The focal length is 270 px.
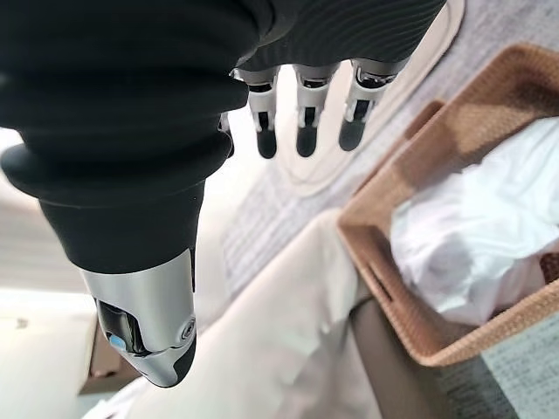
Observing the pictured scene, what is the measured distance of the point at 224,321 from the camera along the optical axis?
0.525 metres

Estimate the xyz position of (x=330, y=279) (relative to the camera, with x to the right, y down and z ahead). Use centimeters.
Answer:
(10.6, 9.5, 45.8)

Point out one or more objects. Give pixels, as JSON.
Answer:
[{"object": "basket", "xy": [410, 174]}]

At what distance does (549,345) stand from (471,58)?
561mm

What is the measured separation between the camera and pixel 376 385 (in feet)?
1.267

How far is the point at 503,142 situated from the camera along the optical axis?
0.369 m

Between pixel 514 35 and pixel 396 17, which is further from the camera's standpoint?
pixel 514 35

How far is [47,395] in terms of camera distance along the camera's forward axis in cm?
181.0

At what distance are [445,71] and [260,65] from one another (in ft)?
2.338

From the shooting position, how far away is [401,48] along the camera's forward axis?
0.101 m

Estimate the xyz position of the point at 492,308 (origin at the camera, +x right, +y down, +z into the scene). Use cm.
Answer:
(27.0, 10.3, 33.1)

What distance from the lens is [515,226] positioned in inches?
12.58

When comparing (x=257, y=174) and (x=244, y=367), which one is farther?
(x=257, y=174)

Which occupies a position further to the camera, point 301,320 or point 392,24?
point 301,320

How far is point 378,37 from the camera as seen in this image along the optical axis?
0.093 meters

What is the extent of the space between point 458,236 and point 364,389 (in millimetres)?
247

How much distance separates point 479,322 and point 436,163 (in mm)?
243

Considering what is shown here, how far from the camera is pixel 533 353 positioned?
39.9 cm
